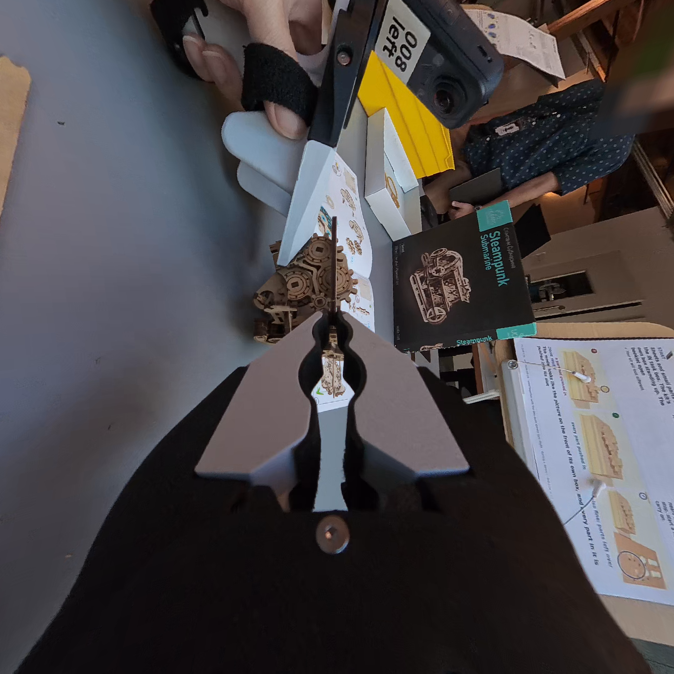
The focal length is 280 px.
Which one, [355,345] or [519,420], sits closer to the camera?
[355,345]

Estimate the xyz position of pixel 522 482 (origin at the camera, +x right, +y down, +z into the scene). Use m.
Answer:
(0.041, 0.032, 0.062)

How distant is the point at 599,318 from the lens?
152.07 inches

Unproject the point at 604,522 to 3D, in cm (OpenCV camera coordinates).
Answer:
(28.7, 20.0, 30.4)

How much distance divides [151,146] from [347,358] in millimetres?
161

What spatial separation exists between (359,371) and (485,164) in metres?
1.621

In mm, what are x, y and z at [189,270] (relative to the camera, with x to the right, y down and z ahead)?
(-84, -38, 161)

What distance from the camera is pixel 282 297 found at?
167 mm

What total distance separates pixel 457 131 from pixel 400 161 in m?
1.178

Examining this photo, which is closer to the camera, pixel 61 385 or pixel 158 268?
pixel 61 385

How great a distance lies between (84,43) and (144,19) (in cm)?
5.2

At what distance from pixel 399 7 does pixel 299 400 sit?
0.226 meters

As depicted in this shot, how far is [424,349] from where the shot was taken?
15.09 inches

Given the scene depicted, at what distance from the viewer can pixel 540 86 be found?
1579mm

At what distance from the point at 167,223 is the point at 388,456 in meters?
0.164

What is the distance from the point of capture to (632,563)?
0.940 ft

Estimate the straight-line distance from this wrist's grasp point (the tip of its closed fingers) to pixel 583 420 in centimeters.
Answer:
38.4

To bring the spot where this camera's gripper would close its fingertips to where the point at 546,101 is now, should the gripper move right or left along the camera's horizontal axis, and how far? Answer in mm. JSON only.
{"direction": "right", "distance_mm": 904}

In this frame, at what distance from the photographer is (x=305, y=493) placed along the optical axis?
0.662 feet

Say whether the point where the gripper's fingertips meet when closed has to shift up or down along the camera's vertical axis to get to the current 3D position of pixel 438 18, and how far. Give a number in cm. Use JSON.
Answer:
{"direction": "up", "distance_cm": 16.5}

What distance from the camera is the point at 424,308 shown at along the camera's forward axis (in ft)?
1.317

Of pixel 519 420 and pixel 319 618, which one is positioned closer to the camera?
pixel 319 618

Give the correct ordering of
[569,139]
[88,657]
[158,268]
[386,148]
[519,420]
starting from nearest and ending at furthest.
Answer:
[88,657] < [158,268] < [519,420] < [386,148] < [569,139]

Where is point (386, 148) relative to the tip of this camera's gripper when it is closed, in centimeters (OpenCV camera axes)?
(9.2, -33.0, 36.1)

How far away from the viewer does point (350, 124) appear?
15.93 inches

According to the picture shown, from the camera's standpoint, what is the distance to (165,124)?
0.163 m

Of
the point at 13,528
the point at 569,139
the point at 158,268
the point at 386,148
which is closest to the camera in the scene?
the point at 13,528
